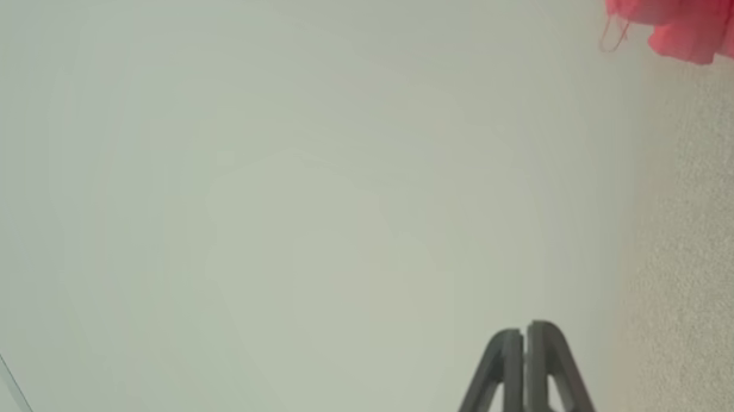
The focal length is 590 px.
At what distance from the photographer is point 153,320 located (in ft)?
2.94

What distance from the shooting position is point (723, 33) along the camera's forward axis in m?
0.17

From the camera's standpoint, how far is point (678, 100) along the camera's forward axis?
31.7 centimetres

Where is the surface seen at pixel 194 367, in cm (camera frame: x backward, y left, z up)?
(-93.9, 25.1, -24.3)

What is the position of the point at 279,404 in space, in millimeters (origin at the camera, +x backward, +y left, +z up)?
(-975, 141, -320)

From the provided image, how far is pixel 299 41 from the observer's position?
710 millimetres

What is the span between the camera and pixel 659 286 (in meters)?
0.34

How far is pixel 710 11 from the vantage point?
167 mm

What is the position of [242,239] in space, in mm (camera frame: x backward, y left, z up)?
(-829, 156, -47)

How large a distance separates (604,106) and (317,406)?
64.6cm

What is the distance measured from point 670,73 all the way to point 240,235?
0.61 m

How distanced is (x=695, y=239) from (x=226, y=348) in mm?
764

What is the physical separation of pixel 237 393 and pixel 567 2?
731 mm

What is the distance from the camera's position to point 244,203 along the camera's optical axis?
0.81 metres

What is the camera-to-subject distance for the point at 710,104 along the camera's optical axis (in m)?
0.27

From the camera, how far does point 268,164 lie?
775mm
